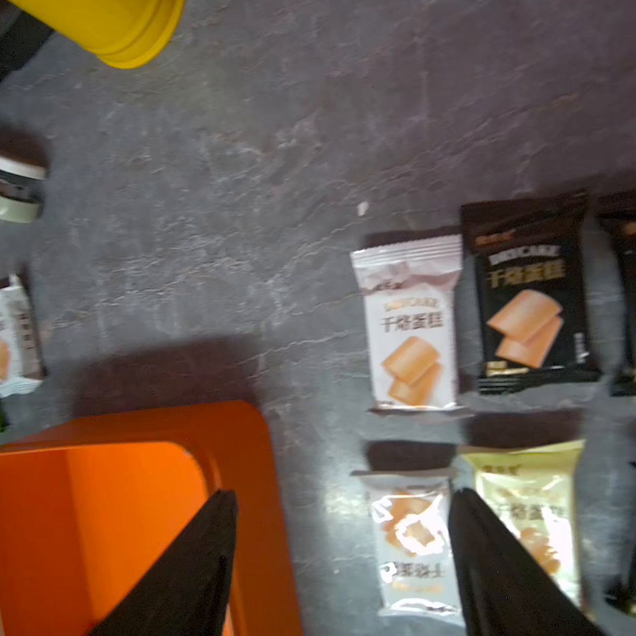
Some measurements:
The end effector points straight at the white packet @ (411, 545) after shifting 3.8 cm right and 10.1 cm down.
